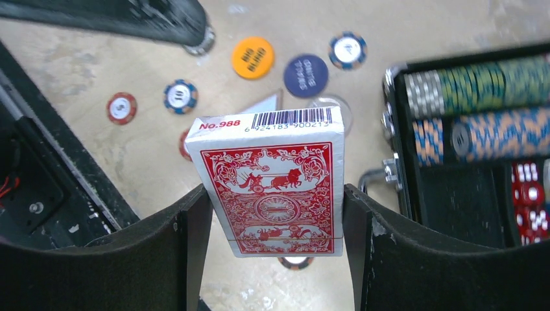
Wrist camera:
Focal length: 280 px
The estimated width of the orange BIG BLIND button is 4.7cm.
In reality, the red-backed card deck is 6.2cm wide.
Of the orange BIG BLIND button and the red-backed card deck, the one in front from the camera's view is the red-backed card deck.
